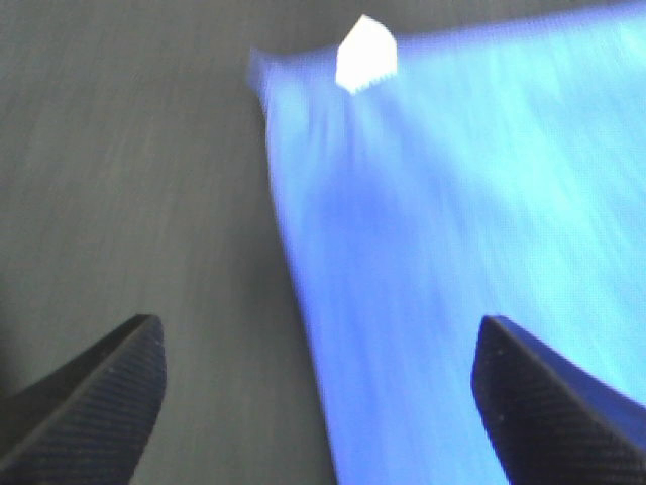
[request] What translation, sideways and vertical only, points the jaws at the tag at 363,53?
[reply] Right by 26 mm, up by 61 mm.
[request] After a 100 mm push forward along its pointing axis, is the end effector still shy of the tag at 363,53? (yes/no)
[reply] Yes.
